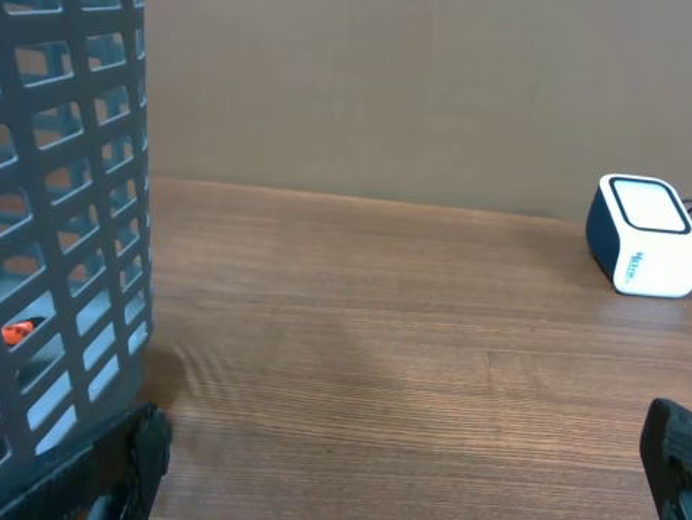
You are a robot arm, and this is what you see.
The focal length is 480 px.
The lateral shift required before the jaws line up with the grey basket at (10, 254) is 13.9 centimetres left.
Depth-wise, along the approach, the grey basket at (10, 254) lies in front of the fingers by 7.8 centimetres.
